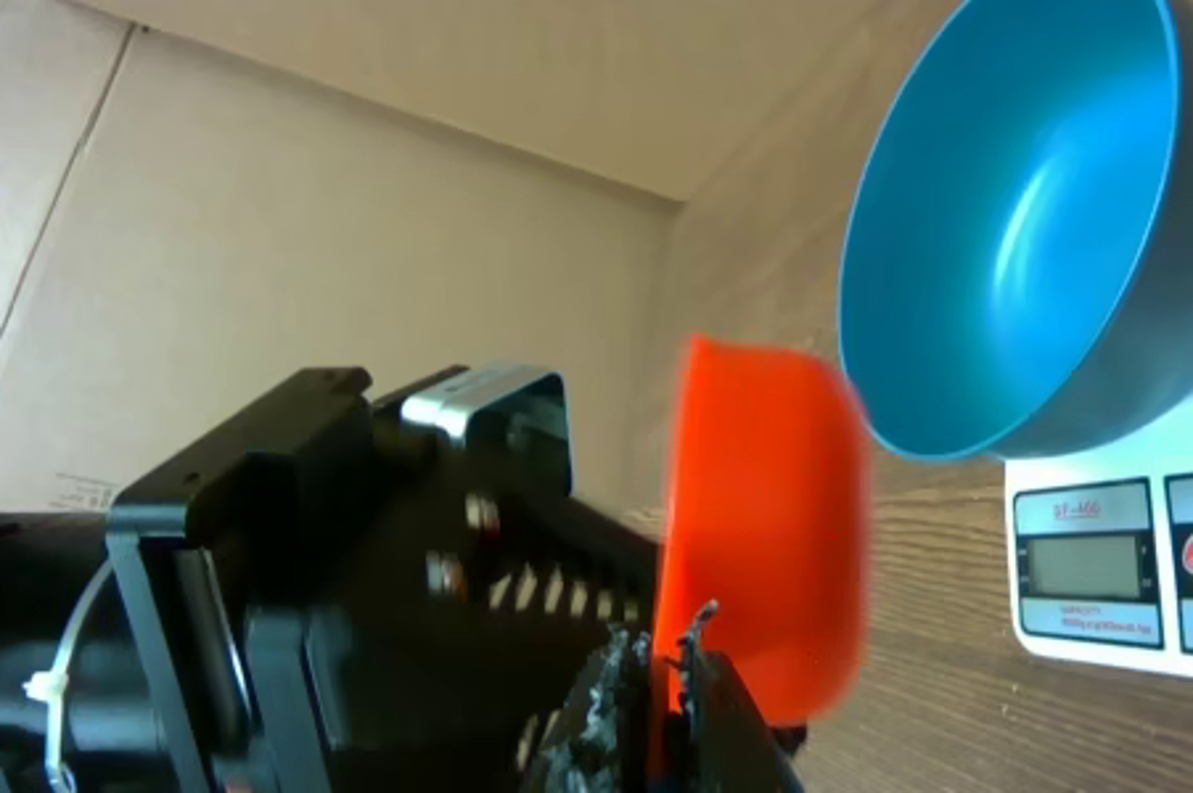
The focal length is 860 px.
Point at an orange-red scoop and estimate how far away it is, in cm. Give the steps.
Position in the image: (771, 514)
Endpoints: (670, 525), (868, 545)
Apparent size = sqrt((868 - 670)^2 + (545 - 525)^2) = 199 px
Physical size: about 2.8 cm
Distance = focal length * physical size / apparent size = 860 * 2.8 / 199 = 12.1 cm
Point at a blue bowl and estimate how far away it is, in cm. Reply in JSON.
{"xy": [1064, 247], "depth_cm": 32.7}
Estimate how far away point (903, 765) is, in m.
0.408
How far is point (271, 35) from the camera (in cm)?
80.3
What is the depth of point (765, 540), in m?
0.113
